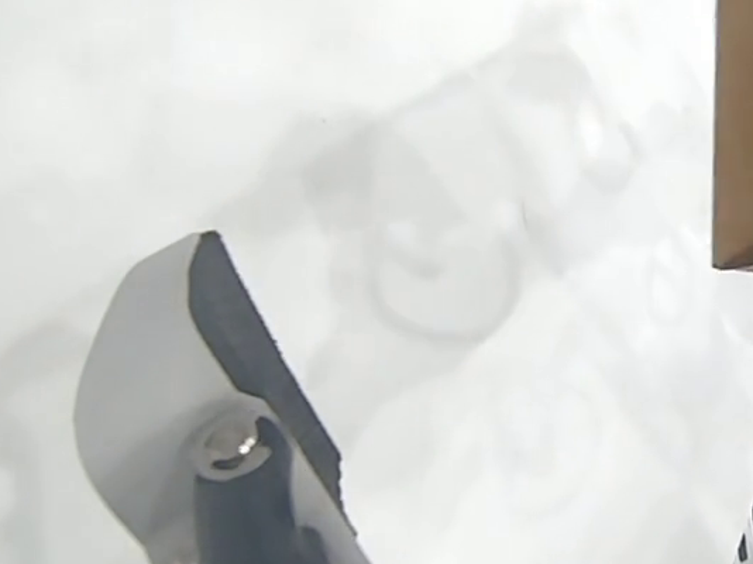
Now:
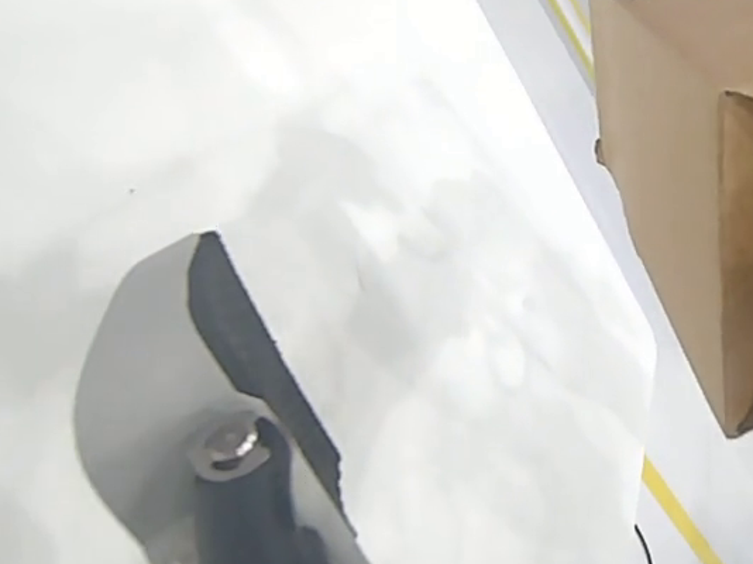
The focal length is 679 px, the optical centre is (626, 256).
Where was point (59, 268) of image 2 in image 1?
[258, 187]
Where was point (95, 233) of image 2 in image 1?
[291, 155]
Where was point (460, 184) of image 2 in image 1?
[640, 119]
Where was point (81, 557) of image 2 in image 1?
hidden
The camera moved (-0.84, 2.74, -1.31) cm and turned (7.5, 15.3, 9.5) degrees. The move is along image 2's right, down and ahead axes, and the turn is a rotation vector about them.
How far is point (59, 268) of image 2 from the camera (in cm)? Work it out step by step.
Same point in image 1: (258, 187)
Lens distortion: too large to triangulate
Estimated depth ≈ 20.9 cm
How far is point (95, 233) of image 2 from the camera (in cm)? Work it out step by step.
Same point in image 1: (291, 155)
Lens distortion: too large to triangulate
Estimated depth ≈ 22.4 cm
